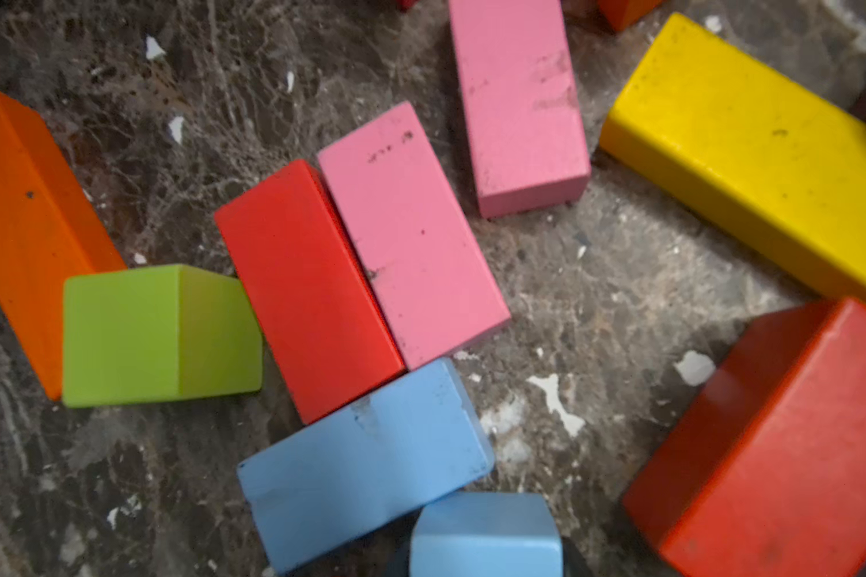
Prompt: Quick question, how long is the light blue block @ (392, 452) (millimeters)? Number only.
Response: 62

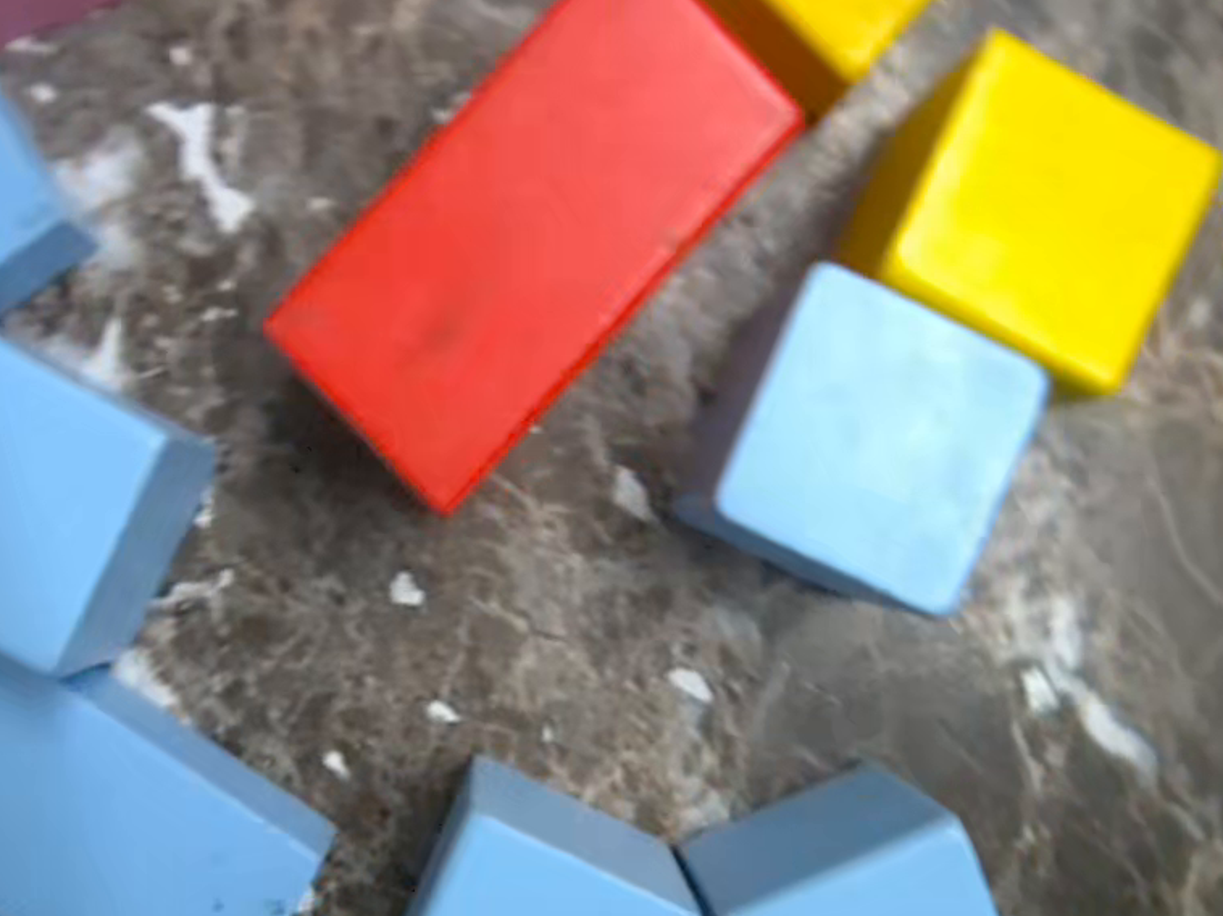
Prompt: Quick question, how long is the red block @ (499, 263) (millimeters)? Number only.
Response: 58

